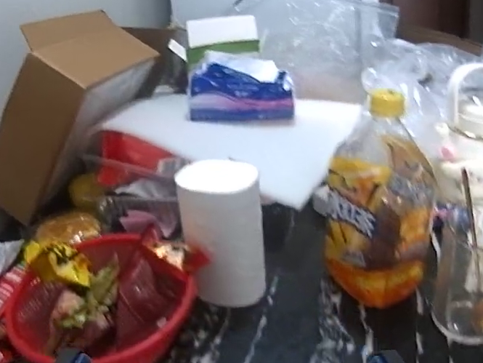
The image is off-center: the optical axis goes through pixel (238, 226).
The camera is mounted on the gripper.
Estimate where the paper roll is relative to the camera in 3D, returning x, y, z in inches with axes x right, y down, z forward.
-0.3, -0.7, 15.0

